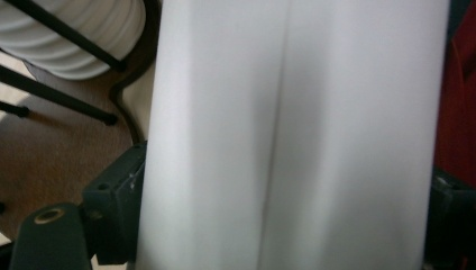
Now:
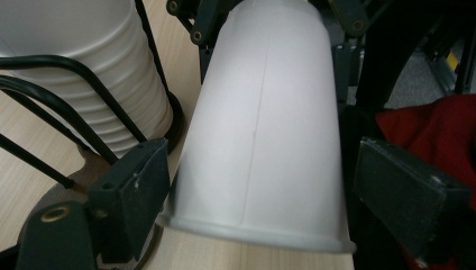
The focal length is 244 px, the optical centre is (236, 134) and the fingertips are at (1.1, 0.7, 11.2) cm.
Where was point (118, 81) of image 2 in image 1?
out of view
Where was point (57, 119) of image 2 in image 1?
out of view
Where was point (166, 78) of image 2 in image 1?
out of view
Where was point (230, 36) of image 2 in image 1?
out of view
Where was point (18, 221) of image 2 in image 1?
out of view
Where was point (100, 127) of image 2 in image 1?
[44, 51]
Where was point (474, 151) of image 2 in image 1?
out of view
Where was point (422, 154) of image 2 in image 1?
out of view
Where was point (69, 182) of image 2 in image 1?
[22, 111]
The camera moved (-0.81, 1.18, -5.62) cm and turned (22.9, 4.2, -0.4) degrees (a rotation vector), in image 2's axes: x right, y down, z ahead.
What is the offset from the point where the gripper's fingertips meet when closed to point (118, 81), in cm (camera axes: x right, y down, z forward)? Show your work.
Match in image 1: out of view, so can't triangulate
Estimated depth ≈ 16.0 cm
Right of the camera = (x - centre x) · depth / focal length = (118 - 236) · 16.0 / 244 = -7.7 cm
Down from the camera = (y - centre y) · depth / focal length = (81 - 134) · 16.0 / 244 = -3.5 cm
Offset = (right, down, depth) - fingertips = (-7.7, -3.5, 16.0) - (1.1, 0.7, 11.2) = (-8.8, -4.2, 4.8) cm
Is that point where the fingertips would close? no
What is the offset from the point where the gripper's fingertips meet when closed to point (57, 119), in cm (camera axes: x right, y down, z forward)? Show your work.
Match in image 1: out of view, so can't triangulate
Estimated depth ≈ 19.2 cm
Right of the camera ≈ -14.3 cm
Down from the camera ≈ -1.2 cm
Offset = (right, down, depth) - fingertips = (-14.3, -1.2, 19.2) - (1.1, 0.7, 11.2) = (-15.4, -1.9, 8.0) cm
Is that point where the fingertips would close? no
